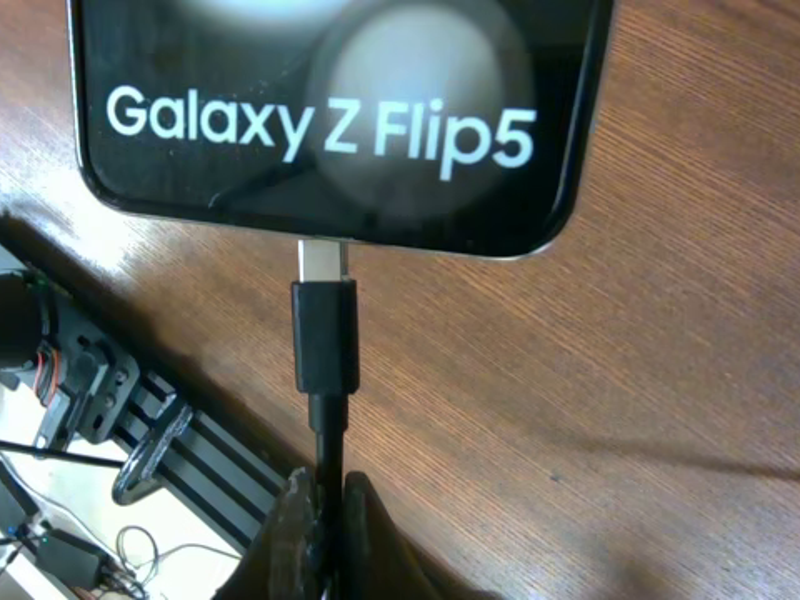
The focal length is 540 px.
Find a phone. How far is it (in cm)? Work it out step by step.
Position in the image: (377, 122)
Endpoints: (77, 129), (590, 129)
Span in the image = 590 - 77 = 513 px
Actual span ~ 6.7 cm
Distance = focal length * actual span / span in the image = 540 * 6.7 / 513 = 7.1 cm
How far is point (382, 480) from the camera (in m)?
0.320
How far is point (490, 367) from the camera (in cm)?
29.7
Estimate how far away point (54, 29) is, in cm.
38.7
